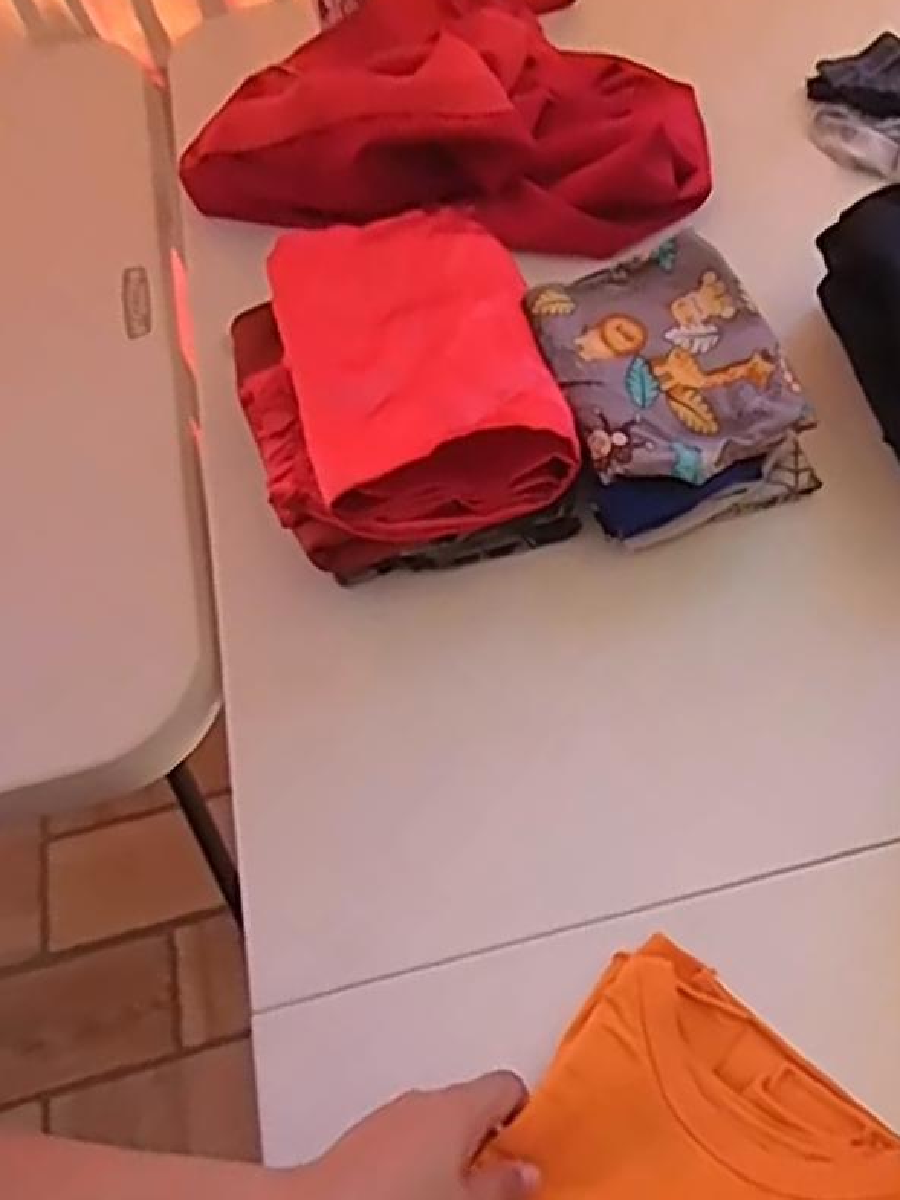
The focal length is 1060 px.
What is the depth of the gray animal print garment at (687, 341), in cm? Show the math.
Edges: (626, 259), (716, 476)
Physical size ≈ 14.7 cm
Size in pixels = √((716 − 626)² + (476 − 259)²) = 235 px
Depth = focal length × physical size / size in pixels = 1060 × 14.7 / 235 = 66.3 cm
